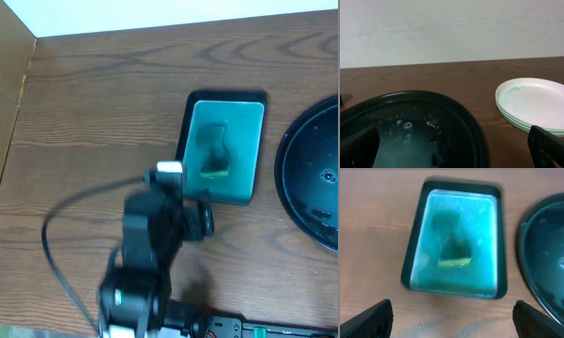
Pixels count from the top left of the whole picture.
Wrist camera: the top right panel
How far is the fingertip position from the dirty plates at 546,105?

The dirty plates at 546,105 sits 12.8 inches from the gripper's fingertips.

